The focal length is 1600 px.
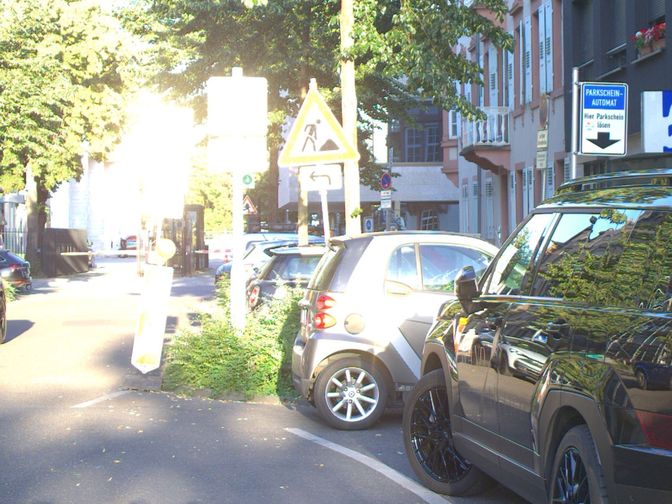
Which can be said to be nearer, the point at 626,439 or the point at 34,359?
the point at 626,439

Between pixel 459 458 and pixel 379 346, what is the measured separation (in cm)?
353

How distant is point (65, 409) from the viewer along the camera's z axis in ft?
47.7

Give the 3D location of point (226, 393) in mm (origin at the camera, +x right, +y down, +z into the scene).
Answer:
(-1058, 1361, 15462)

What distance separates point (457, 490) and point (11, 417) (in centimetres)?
580

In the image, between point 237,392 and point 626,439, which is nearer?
point 626,439

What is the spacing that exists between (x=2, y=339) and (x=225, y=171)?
10613 millimetres

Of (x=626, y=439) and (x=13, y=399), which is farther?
(x=13, y=399)

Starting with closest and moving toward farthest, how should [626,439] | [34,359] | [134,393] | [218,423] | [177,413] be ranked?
[626,439]
[218,423]
[177,413]
[134,393]
[34,359]

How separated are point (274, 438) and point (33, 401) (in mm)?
3921

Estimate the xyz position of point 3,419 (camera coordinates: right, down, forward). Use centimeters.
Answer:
(-280, 140, 1348)

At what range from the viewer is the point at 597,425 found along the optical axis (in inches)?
258

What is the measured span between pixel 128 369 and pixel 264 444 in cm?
787

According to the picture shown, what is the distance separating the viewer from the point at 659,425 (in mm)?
5690

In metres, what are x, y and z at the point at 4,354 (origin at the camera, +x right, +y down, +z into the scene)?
(-4.55, 1.40, 22.01)

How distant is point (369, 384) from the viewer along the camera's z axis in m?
12.3

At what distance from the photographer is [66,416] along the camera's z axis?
45.3 ft

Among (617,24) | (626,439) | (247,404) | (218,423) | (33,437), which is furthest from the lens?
(617,24)

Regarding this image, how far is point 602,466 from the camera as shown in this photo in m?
6.14

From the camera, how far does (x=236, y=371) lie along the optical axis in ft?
50.7

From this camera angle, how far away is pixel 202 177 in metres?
16.7

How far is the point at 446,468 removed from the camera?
910 centimetres

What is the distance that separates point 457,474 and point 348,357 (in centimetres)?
325
